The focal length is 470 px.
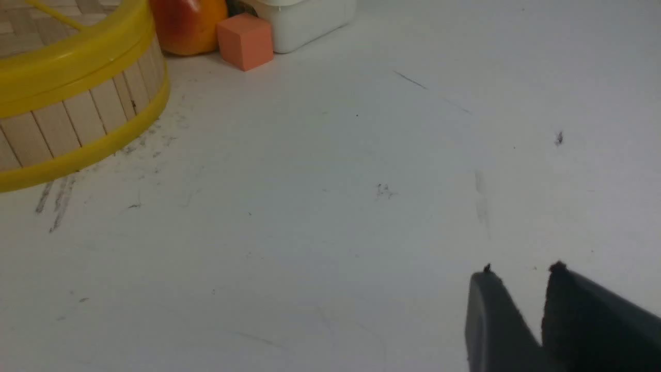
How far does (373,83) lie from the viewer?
0.430 metres

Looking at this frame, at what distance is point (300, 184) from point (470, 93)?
0.620 feet

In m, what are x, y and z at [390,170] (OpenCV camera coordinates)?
(0.036, -0.017, 0.340)

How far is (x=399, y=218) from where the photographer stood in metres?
0.306

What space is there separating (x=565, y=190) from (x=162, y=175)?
0.283 metres

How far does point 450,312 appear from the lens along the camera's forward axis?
0.254 metres

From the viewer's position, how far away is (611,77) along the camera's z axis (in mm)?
439

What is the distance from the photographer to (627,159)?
1.152 ft

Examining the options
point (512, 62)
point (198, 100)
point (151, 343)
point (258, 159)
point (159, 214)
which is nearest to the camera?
point (151, 343)

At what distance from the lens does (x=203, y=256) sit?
0.282 m

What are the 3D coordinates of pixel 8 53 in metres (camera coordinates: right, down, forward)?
(-0.201, -0.085, 0.283)

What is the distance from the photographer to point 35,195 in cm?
31.9

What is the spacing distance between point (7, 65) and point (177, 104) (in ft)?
0.448

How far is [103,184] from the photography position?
32.7 centimetres

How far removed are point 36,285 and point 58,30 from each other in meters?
0.164

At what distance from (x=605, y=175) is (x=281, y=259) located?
0.238 metres

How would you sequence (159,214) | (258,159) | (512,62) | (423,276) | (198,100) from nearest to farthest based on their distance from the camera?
(423,276), (159,214), (258,159), (198,100), (512,62)

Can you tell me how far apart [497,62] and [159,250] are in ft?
1.170

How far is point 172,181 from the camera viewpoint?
330 millimetres

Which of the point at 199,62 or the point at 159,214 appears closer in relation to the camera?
the point at 159,214

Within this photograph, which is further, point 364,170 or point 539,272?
point 364,170

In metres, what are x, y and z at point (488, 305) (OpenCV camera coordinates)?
(0.030, 0.022, 0.094)

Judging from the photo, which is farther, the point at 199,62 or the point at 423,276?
the point at 199,62
